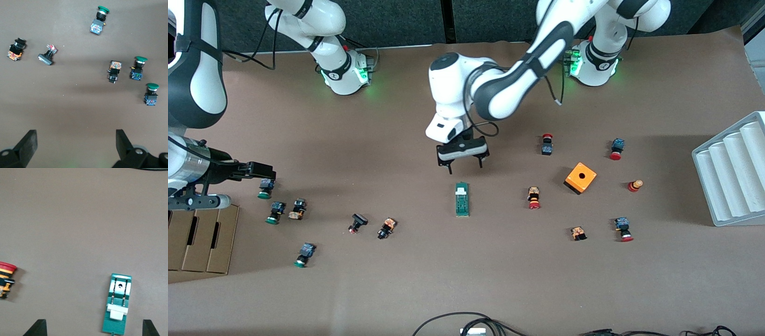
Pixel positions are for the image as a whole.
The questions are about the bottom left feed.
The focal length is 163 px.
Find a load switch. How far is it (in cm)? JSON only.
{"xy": [117, 303], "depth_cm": 31.9}
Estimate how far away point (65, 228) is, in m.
0.403
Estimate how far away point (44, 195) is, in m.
0.431
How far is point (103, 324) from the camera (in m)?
0.314
